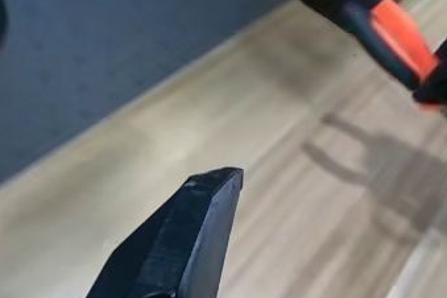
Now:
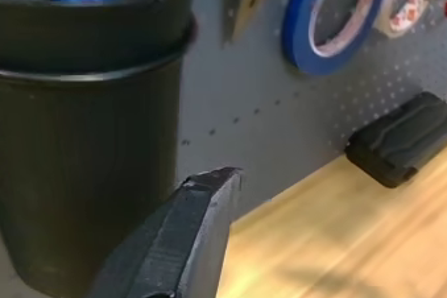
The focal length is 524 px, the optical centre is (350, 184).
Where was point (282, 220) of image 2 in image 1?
[230, 75]
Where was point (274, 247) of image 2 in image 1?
[223, 105]
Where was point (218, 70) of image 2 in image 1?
out of view
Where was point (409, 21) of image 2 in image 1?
out of view
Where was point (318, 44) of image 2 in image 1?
out of view
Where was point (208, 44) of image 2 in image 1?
out of view
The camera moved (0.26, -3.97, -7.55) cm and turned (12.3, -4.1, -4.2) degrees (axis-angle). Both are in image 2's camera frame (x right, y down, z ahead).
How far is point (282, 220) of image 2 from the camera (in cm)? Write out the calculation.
Match in image 1: (230, 75)
Lens distortion: small
Corrected for the turn = (230, 75) rotated by (-12.3, 4.1, 4.2) degrees = (275, 183)
Parallax in y = 183 - 220 = -37 px
Pixels from centre = 183 - 184 = -1 px
Depth = (focal length * move down - pixels from centre * move ahead) / parallax = (524 * (-3.97) - (-1) * (-7.55)) / (-37) = (-2080.28 - 7.55) / (-37) = -2087.83 / (-37) = 56.4 cm
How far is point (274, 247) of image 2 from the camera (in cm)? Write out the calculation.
Match in image 1: (223, 105)
Lens distortion: small
Corrected for the turn = (223, 105) rotated by (-12.3, 4.1, 4.2) degrees = (265, 211)
Parallax in y = 211 - 247 = -36 px
Pixels from centre = 211 - 184 = 27 px
Depth = (focal length * move down - pixels from centre * move ahead) / parallax = (524 * (-3.97) - 27 * (-7.55)) / (-36) = (-2080.28 - (-203.85)) / (-36) = -1876.43 / (-36) = 52.1 cm
